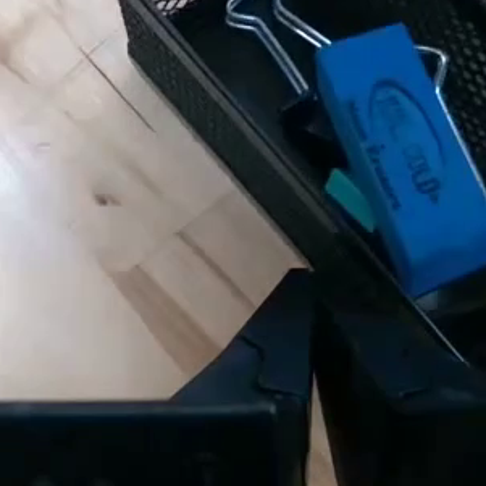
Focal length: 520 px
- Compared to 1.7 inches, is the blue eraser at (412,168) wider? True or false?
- False.
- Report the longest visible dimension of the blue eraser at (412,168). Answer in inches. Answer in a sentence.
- That's around 2.3 inches.
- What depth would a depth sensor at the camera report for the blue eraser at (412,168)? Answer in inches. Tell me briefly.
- Looks like 4.3 inches.
